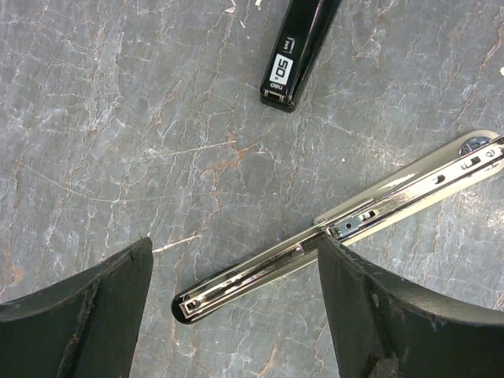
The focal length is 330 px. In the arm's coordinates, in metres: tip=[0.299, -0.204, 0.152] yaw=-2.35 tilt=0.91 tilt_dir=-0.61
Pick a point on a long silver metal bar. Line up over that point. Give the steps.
Long silver metal bar: at (473, 158)
Going straight down, the gripper lands at: (270, 229)
Error right in the picture ≈ 0.152 m
Error up in the picture ≈ 0.054 m
Picture right, in the arm's axes = (cos(yaw), sin(yaw)) = (cos(-2.35), sin(-2.35)) = (-0.703, -0.711)
Picture up, in the arm's axes = (-sin(yaw), cos(yaw)) = (0.711, -0.703)
Move = error right × picture right + error up × picture up = 0.152 × (-0.703, -0.711) + 0.054 × (0.711, -0.703) = (-0.068, -0.146) m
New position = tip + move = (0.299, -0.204) + (-0.068, -0.146) = (0.231, -0.350) m
Distance to move = √((-0.068)² + (-0.146)²) = 0.161 m
Lined up before moving (within 0.02 m)? 0.161 ≥ 0.02, so no
